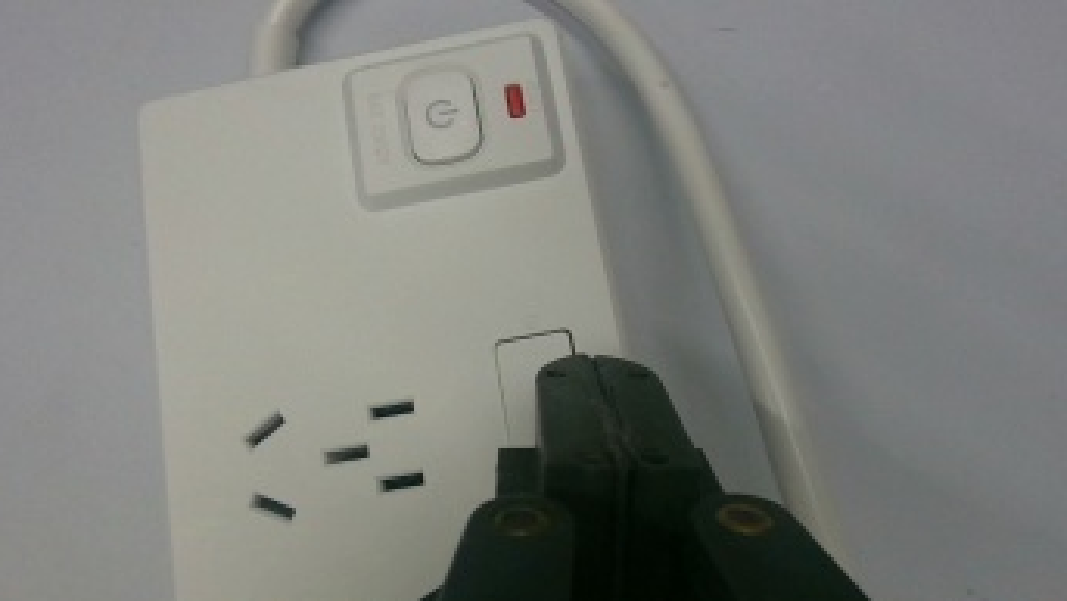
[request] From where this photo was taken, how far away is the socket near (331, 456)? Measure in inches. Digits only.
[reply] 4.7
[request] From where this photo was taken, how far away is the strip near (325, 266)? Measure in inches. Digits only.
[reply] 4.9
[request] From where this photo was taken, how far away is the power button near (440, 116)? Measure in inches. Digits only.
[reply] 4.9
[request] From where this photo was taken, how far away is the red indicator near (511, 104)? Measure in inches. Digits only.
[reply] 4.8
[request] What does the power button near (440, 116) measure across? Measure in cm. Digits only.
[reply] 1.3
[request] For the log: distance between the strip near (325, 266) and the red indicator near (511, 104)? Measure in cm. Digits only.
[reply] 4.5
